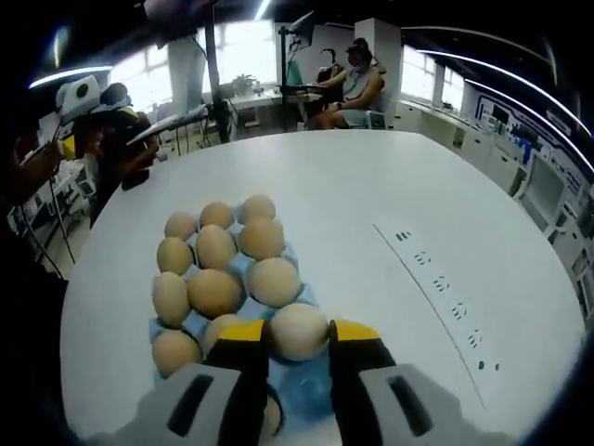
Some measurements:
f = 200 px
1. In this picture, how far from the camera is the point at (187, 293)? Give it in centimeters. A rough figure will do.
13
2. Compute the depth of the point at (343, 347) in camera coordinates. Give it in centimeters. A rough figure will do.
7
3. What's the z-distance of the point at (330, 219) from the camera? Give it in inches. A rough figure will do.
10
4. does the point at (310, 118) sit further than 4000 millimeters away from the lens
No
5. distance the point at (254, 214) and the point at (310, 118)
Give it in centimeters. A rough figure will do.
198
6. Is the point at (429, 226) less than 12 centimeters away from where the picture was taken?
No
